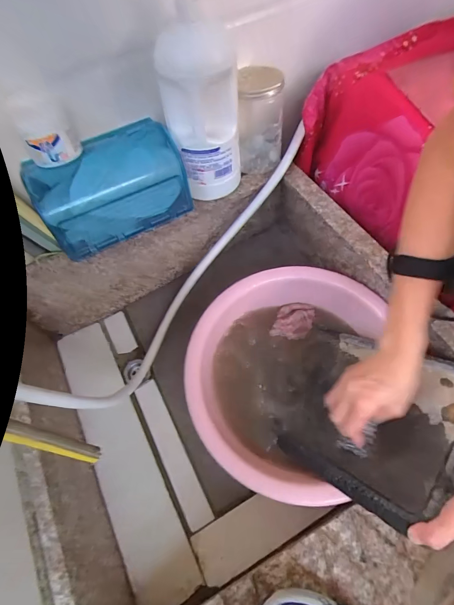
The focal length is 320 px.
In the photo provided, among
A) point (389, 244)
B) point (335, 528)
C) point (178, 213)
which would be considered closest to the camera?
point (335, 528)

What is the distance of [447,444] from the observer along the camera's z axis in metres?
0.370

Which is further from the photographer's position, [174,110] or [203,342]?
[203,342]

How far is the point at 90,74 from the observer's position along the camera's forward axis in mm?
440

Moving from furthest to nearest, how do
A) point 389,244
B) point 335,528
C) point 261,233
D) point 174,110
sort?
point 261,233
point 389,244
point 174,110
point 335,528

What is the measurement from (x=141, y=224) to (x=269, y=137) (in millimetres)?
272

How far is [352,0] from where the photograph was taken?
1.837 feet

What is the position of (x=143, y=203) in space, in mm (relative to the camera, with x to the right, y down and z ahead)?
(-129, -153, 495)

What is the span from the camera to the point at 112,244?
52.0cm

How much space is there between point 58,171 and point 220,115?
0.244m

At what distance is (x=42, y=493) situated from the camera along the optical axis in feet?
1.202

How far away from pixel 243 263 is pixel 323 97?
1.115 ft

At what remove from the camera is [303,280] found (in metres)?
0.556

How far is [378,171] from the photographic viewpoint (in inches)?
22.01

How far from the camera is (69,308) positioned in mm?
609

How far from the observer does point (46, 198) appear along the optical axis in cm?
44.4

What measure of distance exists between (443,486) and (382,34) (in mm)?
823

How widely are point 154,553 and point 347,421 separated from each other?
367 mm

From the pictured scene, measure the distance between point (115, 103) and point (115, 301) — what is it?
1.156ft

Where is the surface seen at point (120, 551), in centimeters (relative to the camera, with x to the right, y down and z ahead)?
(-16.2, 37.7, 48.5)

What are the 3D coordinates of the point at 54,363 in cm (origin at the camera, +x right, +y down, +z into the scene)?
(-32.4, 11.5, 60.0)

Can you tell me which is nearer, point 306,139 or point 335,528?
point 335,528

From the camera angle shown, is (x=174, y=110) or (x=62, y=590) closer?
(x=62, y=590)
